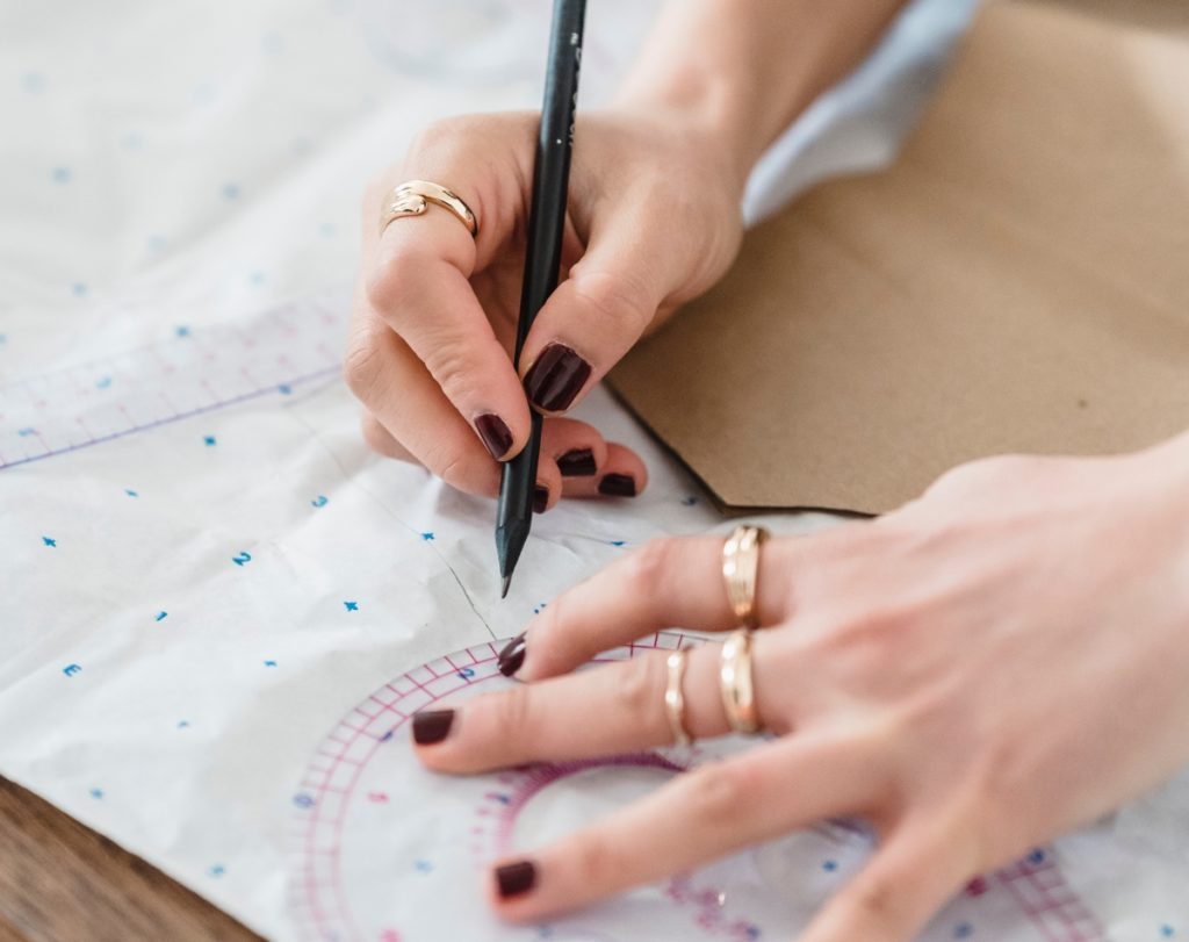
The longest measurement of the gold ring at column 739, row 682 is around 2 cm.
